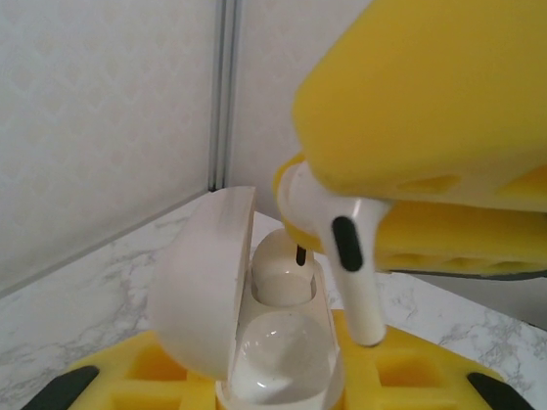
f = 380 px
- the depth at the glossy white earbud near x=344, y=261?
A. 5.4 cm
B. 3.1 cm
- A
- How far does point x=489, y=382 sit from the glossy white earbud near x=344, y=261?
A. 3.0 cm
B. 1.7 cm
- A
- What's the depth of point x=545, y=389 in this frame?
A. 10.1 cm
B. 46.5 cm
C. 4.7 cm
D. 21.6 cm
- B
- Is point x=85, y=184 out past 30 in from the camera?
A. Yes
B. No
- B
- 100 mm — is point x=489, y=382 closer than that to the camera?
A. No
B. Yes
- B
